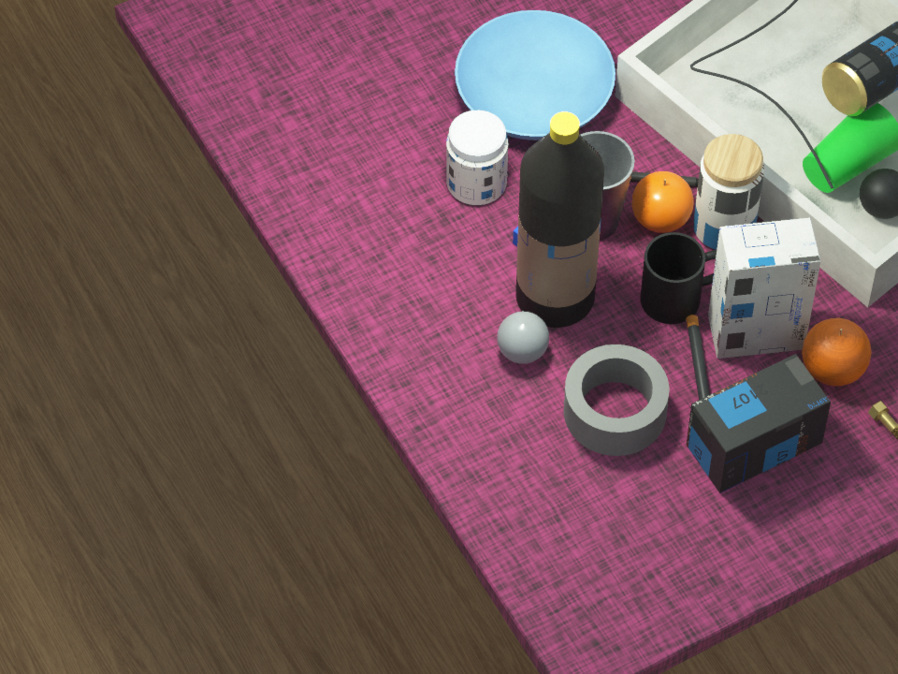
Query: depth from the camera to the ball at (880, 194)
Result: 3.30 meters.
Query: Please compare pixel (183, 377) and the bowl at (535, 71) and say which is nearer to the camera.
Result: The bowl at (535, 71).
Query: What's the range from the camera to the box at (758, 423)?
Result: 3.10 meters.
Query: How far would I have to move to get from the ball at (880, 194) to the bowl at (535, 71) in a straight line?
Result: 0.44 meters.
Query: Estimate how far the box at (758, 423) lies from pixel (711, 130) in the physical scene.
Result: 0.39 meters.
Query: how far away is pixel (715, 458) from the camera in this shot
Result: 3.12 meters.
